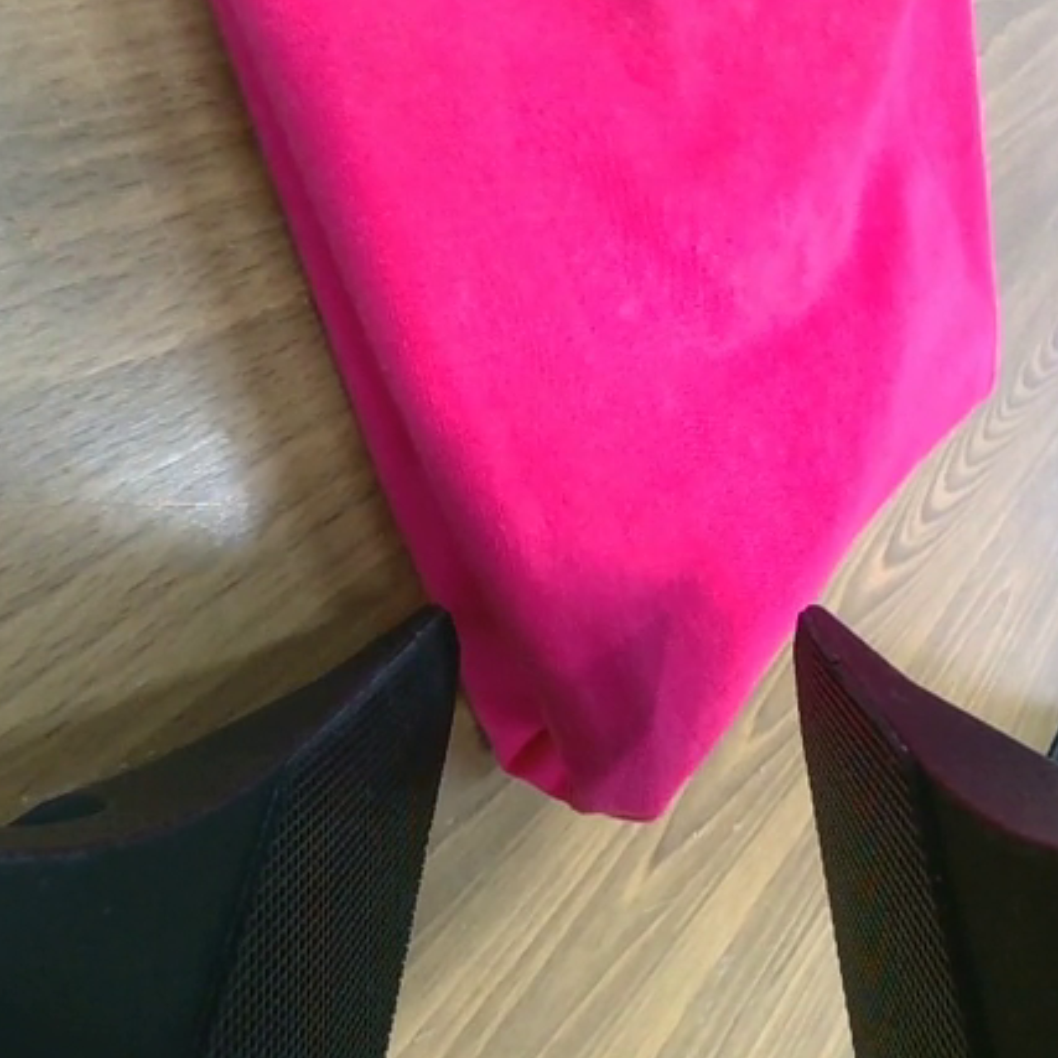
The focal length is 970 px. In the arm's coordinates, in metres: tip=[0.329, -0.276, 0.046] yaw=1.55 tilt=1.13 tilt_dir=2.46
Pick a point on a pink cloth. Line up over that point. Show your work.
Pink cloth: pixel (630, 164)
Spot straight below the gripper: (582, 621)
Gap right in the picture ≈ 0.017 m
Gap up in the picture ≈ 0.075 m
Picture right, in the arm's axes = (cos(yaw), sin(yaw)) = (cos(1.55), sin(1.55)) = (0.021, 1.000)
Picture up, in the arm's axes = (-sin(yaw), cos(yaw)) = (-1.000, 0.021)
Move = gap right · picture right + gap up · picture up = 0.017 · (0.021, 1.000) + 0.075 · (-1.000, 0.021) = (-0.075, 0.019) m
Target = tip + move = (0.329, -0.276) + (-0.075, 0.019) = (0.254, -0.257) m
Distance to move = √((-0.075)² + 0.019²) = 0.077 m
Lined up before moving (within 0.02 m)? 0.077 ≥ 0.02, so no
